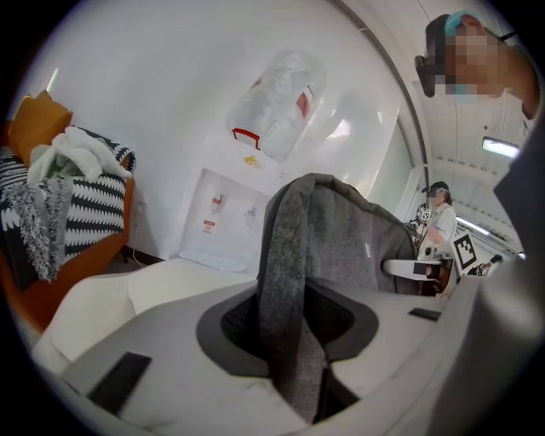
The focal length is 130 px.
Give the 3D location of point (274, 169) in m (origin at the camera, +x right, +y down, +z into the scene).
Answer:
(-0.010, -0.138, 0.367)

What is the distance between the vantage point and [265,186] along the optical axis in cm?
37.5

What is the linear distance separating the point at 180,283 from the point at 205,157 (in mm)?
314

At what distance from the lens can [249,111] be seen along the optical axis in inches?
13.27

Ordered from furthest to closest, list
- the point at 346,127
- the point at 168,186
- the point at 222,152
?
the point at 346,127 → the point at 168,186 → the point at 222,152

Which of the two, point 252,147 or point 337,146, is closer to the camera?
point 252,147

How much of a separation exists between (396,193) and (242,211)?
2.246 meters

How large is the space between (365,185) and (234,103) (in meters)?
1.147

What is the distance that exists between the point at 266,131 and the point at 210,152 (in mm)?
190

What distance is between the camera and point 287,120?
368 millimetres

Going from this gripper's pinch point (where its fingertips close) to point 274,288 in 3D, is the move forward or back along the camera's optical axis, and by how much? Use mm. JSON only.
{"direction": "back", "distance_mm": 33}

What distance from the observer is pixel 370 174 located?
99.2cm

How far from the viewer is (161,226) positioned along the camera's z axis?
0.521m

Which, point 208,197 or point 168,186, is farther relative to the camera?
point 168,186

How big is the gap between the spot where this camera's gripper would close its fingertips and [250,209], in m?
0.307

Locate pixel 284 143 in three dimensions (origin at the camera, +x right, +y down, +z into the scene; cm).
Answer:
(2.4, -26.3, 42.5)

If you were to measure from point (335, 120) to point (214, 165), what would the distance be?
2.707 feet

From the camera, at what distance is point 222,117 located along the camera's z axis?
17.29 inches

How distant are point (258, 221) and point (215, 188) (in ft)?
0.573

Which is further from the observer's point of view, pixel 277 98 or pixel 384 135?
pixel 384 135

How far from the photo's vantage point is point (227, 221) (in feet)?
1.275

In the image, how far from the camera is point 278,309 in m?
0.072

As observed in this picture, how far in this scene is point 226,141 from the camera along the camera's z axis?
0.289 meters

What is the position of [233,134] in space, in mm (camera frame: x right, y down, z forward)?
(-145, -267, 367)

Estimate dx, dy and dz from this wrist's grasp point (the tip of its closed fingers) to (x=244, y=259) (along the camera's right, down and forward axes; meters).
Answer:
(-0.134, 0.111, 0.355)

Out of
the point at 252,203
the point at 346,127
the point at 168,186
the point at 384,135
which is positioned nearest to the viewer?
the point at 252,203

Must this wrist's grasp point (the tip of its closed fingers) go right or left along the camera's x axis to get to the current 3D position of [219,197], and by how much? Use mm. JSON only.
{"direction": "left", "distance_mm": 172}
